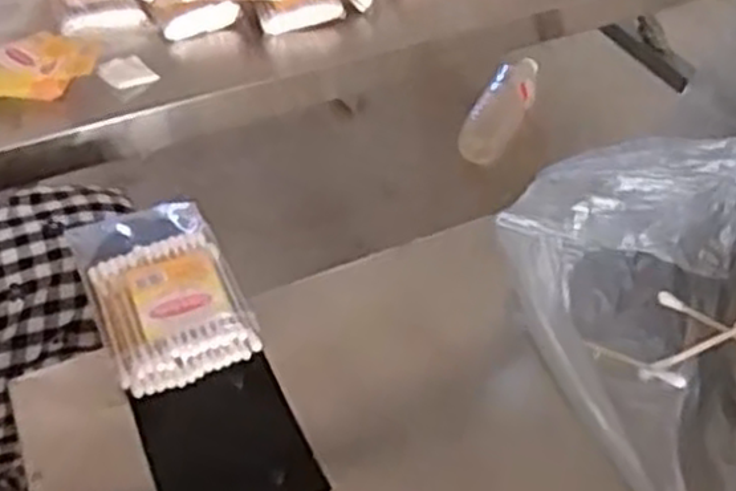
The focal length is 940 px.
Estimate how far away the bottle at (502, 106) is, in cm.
133.8
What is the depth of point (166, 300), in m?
0.438
